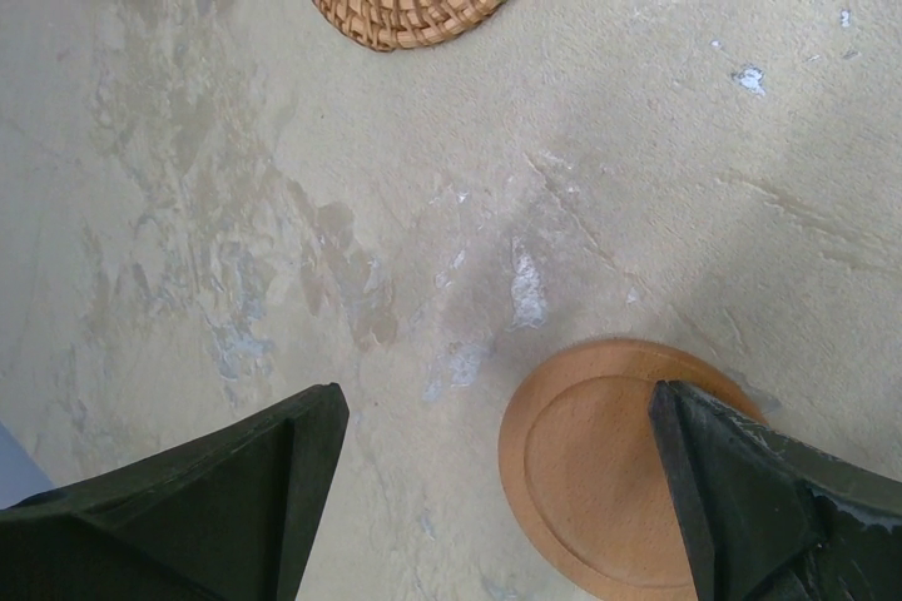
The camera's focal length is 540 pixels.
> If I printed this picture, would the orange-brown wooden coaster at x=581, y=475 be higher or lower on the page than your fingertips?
Lower
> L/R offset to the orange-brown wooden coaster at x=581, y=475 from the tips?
Right: 0.025 meters
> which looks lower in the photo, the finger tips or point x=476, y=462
Point x=476, y=462
